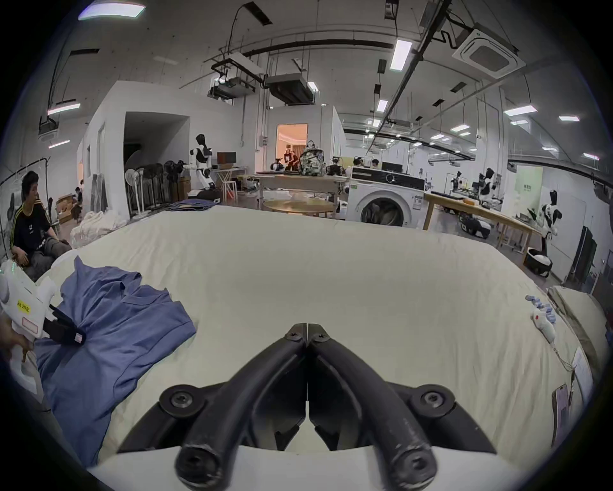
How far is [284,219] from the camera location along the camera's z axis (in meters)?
0.864

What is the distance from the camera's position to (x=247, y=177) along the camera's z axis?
4.887 ft

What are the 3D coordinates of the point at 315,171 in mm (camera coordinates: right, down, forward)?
(82, -648, 1499)

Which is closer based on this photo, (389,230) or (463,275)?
(463,275)

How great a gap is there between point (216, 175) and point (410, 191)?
5032 millimetres

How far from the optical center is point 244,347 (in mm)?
245

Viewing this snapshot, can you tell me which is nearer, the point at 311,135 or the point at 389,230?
the point at 389,230

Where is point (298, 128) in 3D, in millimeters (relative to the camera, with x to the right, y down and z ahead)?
(-266, -4195, 5625)

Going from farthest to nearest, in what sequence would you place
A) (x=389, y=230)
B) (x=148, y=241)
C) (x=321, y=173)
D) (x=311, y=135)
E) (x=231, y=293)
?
(x=311, y=135) > (x=321, y=173) > (x=389, y=230) > (x=148, y=241) > (x=231, y=293)

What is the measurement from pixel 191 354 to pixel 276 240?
0.450 meters

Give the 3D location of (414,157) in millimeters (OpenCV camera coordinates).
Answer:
(4618, -3773, 6311)

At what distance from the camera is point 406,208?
1.253 m

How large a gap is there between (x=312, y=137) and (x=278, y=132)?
4.306 ft

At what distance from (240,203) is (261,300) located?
12.930 ft

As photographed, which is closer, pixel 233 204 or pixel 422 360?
pixel 422 360

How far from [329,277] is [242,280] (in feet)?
0.679

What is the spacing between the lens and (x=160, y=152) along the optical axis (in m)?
3.917

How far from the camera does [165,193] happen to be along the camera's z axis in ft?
12.503

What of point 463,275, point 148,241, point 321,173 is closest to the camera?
point 463,275

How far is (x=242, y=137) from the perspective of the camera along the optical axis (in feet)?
17.320

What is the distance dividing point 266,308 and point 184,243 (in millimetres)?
417

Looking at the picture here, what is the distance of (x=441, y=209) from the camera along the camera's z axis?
17.287 ft

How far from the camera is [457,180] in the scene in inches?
178.22
